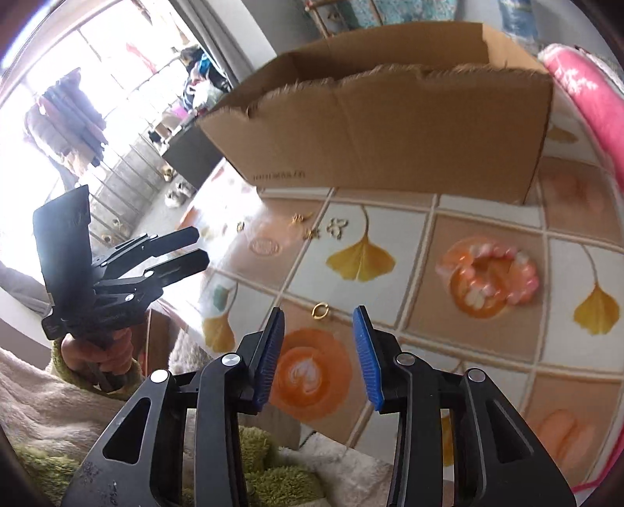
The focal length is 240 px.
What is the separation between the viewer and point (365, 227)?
0.186m

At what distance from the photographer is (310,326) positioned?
163 mm

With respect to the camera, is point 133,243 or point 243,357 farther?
point 133,243

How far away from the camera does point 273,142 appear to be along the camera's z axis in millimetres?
191

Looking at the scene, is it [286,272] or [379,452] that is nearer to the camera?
[379,452]

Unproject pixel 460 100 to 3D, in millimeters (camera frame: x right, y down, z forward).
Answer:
(79, -87, 94)

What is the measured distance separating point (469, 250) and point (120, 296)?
240 mm

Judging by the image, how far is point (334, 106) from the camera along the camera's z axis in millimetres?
136

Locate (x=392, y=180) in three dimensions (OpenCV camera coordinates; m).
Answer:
(0.060, -0.062, 0.183)

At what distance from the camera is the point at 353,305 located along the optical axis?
0.521 ft

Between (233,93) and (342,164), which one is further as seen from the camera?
(233,93)

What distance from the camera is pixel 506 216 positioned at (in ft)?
0.450

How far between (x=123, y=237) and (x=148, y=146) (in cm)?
93.2

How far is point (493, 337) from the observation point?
4.27 inches

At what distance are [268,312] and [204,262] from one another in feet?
0.209

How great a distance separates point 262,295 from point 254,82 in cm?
26.6

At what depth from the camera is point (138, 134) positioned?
1592mm
